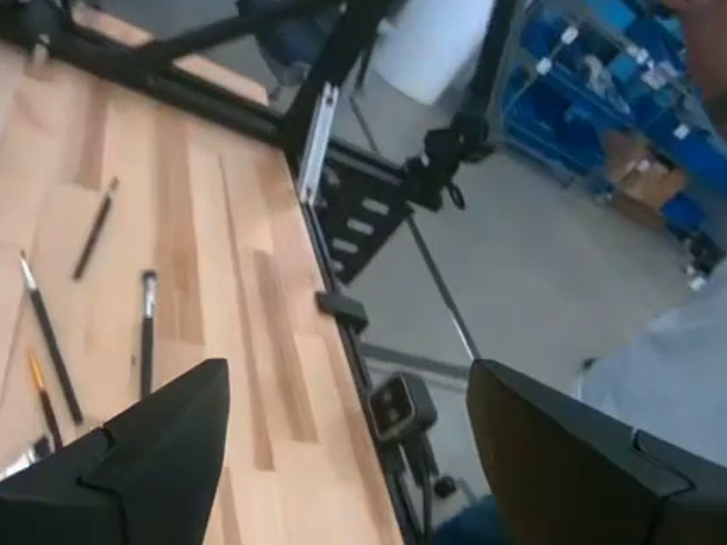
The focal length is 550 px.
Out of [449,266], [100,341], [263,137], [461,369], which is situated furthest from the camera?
[449,266]

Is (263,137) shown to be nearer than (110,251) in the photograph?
No

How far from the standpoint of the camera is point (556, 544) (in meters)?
0.079

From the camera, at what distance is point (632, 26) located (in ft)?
14.203

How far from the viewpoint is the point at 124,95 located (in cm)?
60.7

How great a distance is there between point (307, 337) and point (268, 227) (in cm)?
15.0

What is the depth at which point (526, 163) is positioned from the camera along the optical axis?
4.908 meters

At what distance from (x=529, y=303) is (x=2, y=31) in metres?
2.717

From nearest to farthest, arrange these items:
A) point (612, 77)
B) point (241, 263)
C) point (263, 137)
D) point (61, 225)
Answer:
point (61, 225) → point (241, 263) → point (263, 137) → point (612, 77)

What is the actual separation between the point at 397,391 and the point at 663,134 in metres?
5.021

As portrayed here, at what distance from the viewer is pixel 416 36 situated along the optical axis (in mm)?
3980

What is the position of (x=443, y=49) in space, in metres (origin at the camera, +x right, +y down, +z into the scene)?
(0.555, -1.587, 4.030)

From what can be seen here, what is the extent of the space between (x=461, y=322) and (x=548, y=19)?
117.13 inches

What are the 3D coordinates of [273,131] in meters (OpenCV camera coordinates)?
(-0.121, -0.189, 0.731)

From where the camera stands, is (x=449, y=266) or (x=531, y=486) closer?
(x=531, y=486)

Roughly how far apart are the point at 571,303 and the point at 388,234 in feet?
8.738

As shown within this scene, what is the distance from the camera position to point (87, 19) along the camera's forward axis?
68.5 centimetres

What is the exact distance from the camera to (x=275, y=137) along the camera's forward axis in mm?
731

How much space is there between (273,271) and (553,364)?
2.295 metres

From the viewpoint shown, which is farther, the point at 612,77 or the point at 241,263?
the point at 612,77

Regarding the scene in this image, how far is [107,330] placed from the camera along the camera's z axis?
1.220ft

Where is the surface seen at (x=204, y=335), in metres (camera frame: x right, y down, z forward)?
(-0.126, 0.050, 0.423)

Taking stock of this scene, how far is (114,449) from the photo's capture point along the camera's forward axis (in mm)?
63
